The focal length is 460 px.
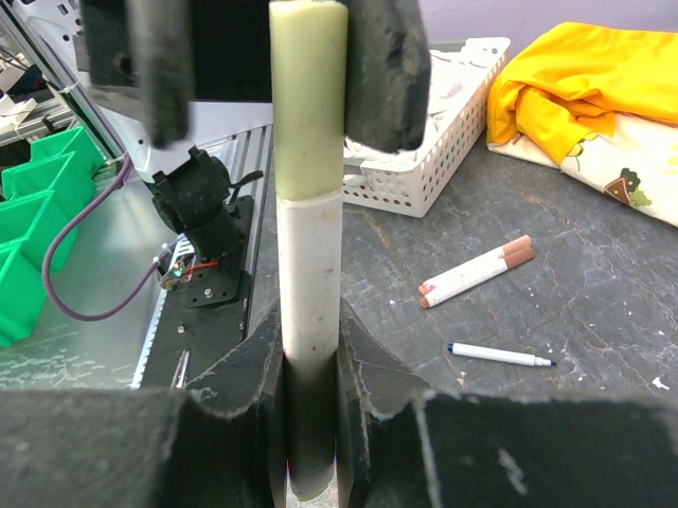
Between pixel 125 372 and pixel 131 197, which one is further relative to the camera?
pixel 131 197

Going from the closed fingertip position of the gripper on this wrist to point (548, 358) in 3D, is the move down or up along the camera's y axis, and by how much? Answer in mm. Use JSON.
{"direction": "down", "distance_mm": 70}

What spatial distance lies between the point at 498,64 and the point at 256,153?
1.275 feet

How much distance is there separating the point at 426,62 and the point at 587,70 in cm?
58.5

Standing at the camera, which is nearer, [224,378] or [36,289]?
[224,378]

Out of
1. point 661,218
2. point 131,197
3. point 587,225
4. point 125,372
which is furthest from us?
point 131,197

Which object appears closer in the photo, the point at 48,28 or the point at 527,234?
the point at 48,28

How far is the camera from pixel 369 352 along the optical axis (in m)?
0.097

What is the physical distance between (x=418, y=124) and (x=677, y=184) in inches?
18.25

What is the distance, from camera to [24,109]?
48.50 inches

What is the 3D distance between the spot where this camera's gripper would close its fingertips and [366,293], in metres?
0.345

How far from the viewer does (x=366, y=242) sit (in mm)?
544

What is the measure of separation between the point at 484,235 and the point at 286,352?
1.435 ft

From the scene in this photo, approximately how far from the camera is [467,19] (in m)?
0.705

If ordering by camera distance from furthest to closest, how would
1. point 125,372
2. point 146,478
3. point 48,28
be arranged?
point 125,372 → point 48,28 → point 146,478

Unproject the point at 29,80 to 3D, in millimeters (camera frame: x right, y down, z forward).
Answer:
(-895, -501, 1272)

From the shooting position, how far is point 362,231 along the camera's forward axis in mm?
559

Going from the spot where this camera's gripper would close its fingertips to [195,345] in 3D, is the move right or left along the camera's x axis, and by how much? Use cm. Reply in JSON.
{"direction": "left", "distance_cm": 15.2}

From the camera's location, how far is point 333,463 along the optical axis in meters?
0.114

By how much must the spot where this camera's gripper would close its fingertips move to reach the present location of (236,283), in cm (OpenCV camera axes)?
(-11.4, 1.8, 39.3)

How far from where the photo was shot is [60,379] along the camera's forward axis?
1.717 ft

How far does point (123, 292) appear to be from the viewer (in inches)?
23.92

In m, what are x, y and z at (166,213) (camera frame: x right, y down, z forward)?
(-0.194, -0.046, 0.507)

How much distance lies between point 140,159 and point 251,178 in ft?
0.676

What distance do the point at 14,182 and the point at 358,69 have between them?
0.963 m

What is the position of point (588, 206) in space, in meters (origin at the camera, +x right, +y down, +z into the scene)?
(0.260, -0.049, 0.488)

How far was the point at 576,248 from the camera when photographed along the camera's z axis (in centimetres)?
45.6
